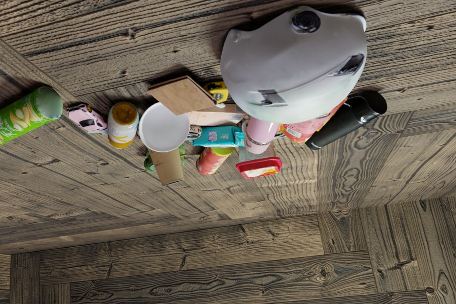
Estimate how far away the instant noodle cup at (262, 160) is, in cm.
121.8
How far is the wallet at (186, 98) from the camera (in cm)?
92.0
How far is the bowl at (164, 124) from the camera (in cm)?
102.3
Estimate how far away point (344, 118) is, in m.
1.11
